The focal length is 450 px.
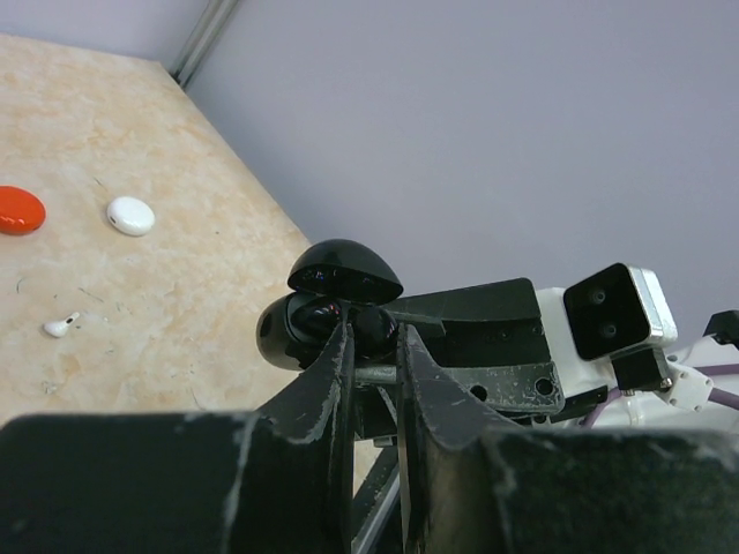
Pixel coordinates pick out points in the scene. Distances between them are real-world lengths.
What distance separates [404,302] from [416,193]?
0.546 meters

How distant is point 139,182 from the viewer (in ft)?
1.843

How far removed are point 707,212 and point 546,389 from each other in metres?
0.537

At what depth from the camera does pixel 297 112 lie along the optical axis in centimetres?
76.2

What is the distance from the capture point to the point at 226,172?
0.710 m

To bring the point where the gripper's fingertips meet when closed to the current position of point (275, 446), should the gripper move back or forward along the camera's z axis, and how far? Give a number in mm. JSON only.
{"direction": "back", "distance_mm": 107}

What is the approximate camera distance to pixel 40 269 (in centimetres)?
40.8

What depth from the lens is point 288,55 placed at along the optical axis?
74.2cm

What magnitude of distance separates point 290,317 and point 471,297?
0.103 meters

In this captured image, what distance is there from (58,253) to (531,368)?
44.3 cm

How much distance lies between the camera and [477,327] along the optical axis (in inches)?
8.75

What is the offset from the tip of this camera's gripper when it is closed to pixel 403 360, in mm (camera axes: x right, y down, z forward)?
(6, 1, -37)

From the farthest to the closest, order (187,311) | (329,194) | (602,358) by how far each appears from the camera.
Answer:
(329,194) > (187,311) > (602,358)

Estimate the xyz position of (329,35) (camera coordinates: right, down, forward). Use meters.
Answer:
(-0.072, -0.383, 0.708)

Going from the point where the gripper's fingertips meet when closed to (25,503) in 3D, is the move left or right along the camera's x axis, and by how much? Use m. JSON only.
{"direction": "left", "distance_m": 0.025}

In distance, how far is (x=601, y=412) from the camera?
33.8 cm

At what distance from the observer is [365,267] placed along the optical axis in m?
0.158

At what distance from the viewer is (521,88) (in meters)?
0.627

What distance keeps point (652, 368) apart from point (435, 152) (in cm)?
54.1

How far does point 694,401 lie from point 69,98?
706mm

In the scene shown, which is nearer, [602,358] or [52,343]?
[602,358]

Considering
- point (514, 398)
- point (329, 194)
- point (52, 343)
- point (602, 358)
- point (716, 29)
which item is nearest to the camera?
point (514, 398)

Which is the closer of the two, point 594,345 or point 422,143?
point 594,345

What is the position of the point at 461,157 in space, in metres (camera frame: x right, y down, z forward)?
(0.130, -0.182, 0.682)

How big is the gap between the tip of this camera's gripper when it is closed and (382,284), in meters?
0.023

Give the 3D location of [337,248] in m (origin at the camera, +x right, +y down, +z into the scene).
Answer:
(-0.013, -0.010, 0.155)

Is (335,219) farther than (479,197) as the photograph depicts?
Yes
